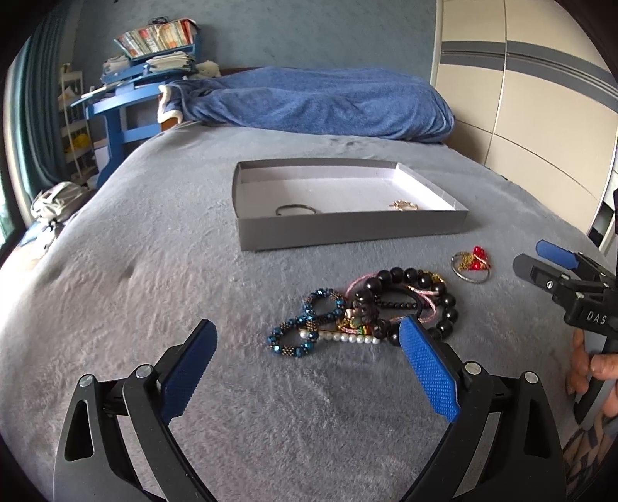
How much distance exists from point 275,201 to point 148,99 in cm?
138.9

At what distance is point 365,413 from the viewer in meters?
0.11

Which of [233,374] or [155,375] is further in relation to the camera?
[233,374]

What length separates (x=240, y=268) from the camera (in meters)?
0.20

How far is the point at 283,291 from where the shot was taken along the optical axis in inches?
7.43

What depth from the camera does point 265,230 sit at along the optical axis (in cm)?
20.9

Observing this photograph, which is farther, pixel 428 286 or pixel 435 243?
pixel 435 243

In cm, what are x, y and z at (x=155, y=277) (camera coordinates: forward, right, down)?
(18.4, -14.1, 2.0)

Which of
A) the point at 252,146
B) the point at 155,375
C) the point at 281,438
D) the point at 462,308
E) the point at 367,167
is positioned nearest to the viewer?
the point at 155,375

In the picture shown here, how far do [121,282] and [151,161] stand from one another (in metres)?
0.41

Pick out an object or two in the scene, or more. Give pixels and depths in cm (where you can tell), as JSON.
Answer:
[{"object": "thin bangle", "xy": [296, 209]}, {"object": "blue blanket", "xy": [309, 104], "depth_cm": 86.9}, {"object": "wardrobe", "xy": [541, 116]}, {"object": "grey tray", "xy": [348, 232], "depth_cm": 23.3}, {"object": "grey bedcover", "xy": [155, 270], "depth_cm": 19.1}, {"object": "gold bracelet", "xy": [404, 206]}]

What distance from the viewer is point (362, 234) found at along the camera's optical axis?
24.1 centimetres

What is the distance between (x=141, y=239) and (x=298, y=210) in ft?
0.64

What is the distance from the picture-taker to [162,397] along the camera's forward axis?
5.5 centimetres

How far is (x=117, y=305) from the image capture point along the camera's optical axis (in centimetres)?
15.1

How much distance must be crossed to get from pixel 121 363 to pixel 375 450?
0.554 ft

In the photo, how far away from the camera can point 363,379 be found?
0.429ft

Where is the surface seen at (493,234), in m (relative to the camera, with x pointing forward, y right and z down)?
(0.300, 0.298, -0.033)
